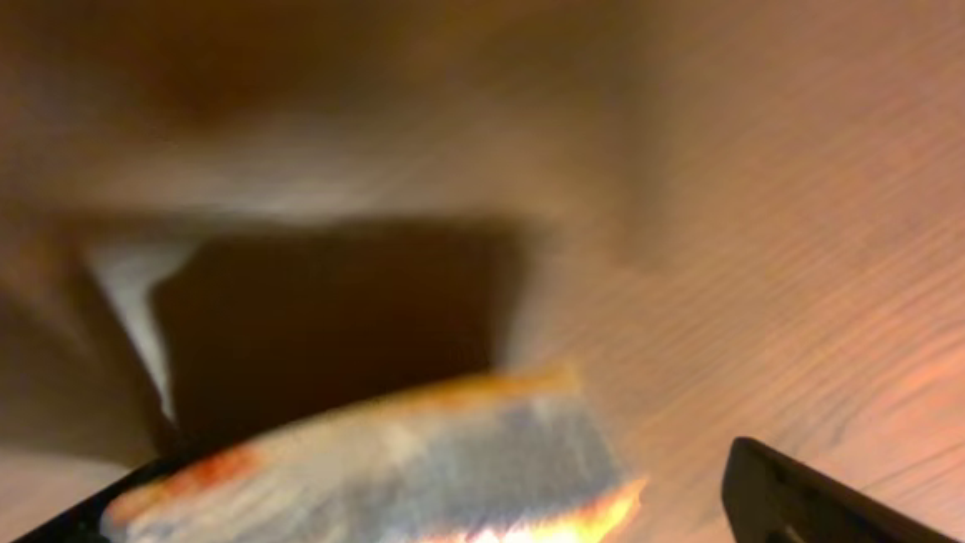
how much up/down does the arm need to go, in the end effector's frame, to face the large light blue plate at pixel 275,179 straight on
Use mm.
Not in frame.

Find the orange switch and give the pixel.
Can't see any orange switch.

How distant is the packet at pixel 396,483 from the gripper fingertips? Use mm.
8 mm.

